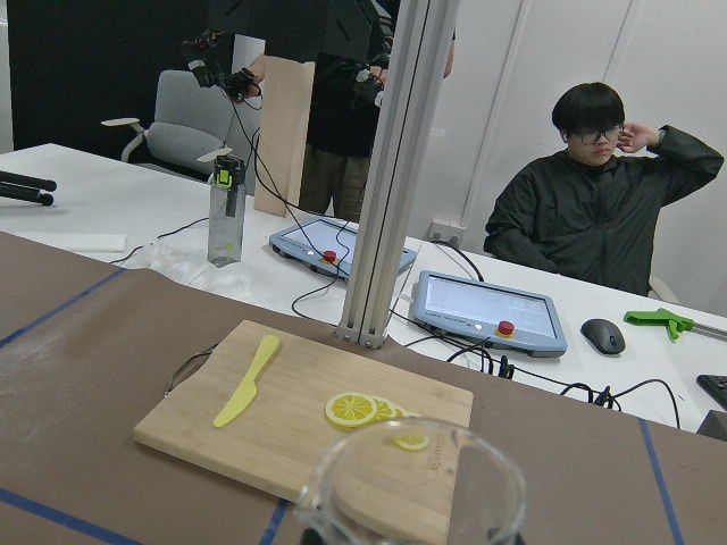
(1) What's the as-the-crow-flies distance from pixel (69,527) to pixel (198,47)? In centimeters, please. Tell me briefly.
Solution: Roughly 123.5 centimeters.
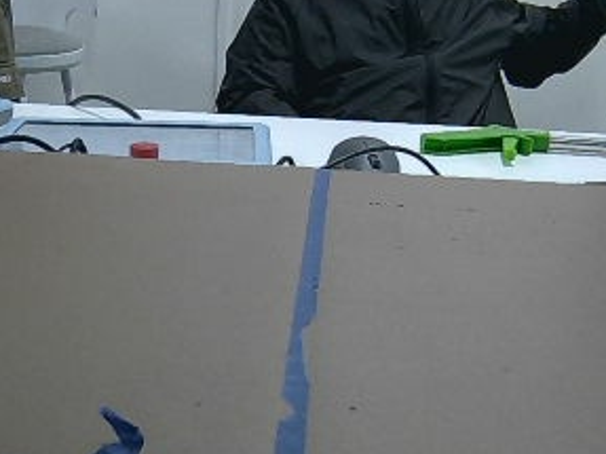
(2) What's the as-the-crow-flies distance from pixel (262,214) to pixel (560,275)? In centimeters, please. Tell me briefly.
Solution: Roughly 16.9 centimeters.
